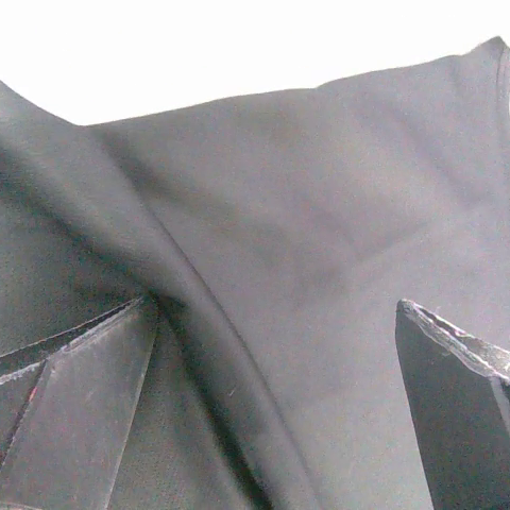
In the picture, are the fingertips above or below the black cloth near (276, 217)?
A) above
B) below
B
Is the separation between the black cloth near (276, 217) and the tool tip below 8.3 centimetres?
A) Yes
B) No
A
